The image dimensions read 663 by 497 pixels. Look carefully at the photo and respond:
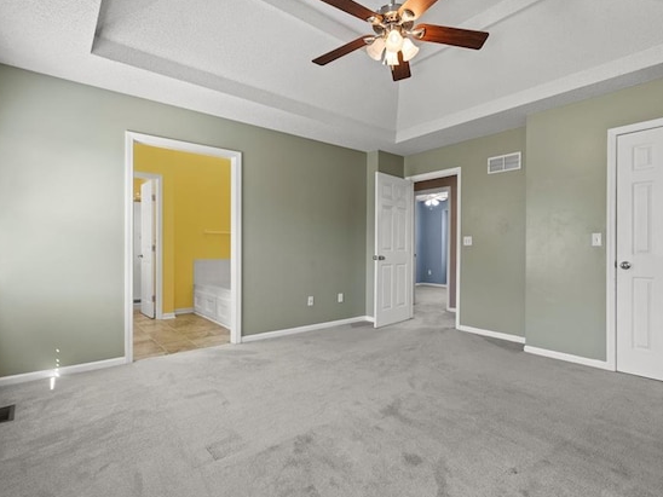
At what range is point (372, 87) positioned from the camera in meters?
4.13

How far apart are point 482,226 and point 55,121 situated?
4.63 metres

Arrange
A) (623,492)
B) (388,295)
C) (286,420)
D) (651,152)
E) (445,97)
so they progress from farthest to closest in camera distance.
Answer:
(388,295) → (445,97) → (651,152) → (286,420) → (623,492)

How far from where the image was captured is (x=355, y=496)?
5.31 feet

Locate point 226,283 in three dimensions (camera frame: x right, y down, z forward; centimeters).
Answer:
(-180, 61, 640)

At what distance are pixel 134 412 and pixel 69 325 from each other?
131 centimetres

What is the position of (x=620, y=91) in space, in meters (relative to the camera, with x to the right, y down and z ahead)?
(2.65, -1.44, 3.17)

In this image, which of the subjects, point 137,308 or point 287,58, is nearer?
point 287,58

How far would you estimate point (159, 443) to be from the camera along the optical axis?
212 centimetres

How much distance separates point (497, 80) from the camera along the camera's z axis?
3.58 meters

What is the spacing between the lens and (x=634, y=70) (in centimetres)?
285

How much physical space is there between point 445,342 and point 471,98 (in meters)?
2.79

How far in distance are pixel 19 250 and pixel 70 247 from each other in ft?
1.08

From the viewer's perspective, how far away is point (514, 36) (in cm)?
315

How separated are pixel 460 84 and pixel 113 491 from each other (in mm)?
4290

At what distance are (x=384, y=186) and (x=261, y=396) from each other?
3.31 m

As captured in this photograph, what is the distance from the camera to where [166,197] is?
5871mm

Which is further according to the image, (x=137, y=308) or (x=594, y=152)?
(x=137, y=308)

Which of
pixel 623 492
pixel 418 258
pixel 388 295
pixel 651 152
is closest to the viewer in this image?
pixel 623 492

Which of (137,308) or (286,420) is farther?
(137,308)

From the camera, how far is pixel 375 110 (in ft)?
14.6

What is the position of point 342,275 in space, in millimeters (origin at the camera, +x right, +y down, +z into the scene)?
(181, 387, 5254)

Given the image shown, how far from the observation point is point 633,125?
10.1 feet
